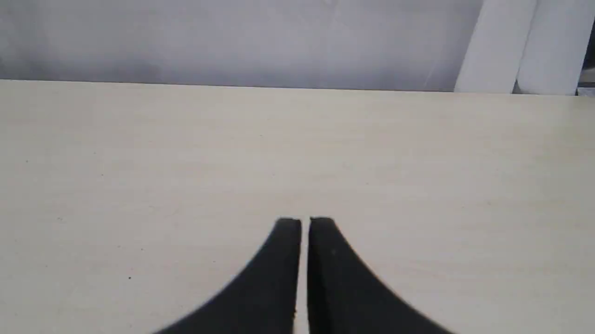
the spot at (146, 168) distance from viewpoint - 18.5 inches
the spot at (484, 118) ↔ the spot at (544, 156) distance - 4.4 inches
closest between the spot at (259, 239) and the spot at (456, 102) - the spot at (259, 239)
estimated depth of the spot at (336, 164) - 19.4 inches
the spot at (544, 156) depth estimate - 20.9 inches
the spot at (484, 118) z distance from camera - 24.4 inches
the spot at (102, 79) depth value - 27.6 inches
distance from the spot at (146, 168) to the spot at (102, 79) - 12.4 inches
